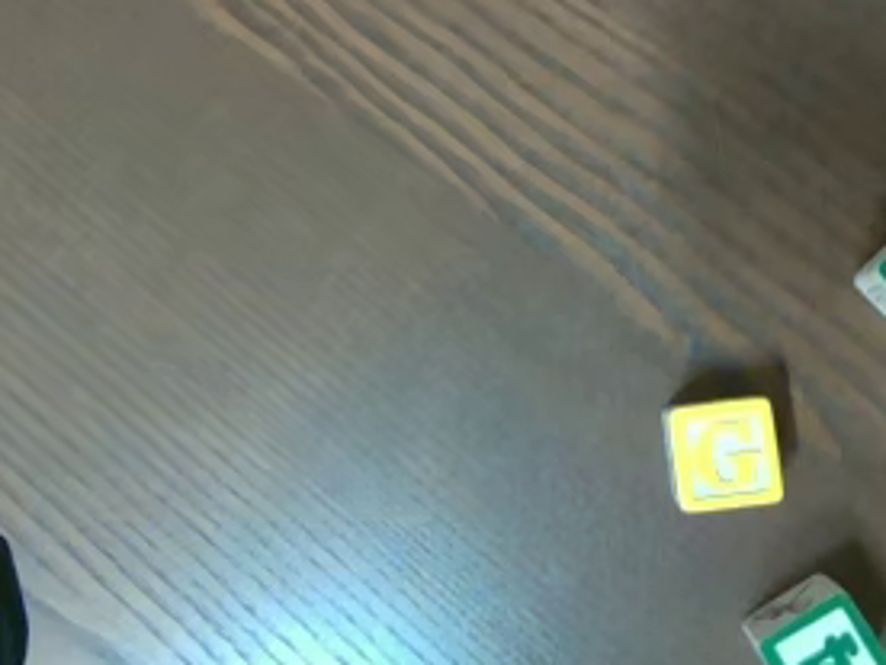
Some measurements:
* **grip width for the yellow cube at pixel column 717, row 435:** 3 cm
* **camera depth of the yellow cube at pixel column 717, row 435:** 31 cm
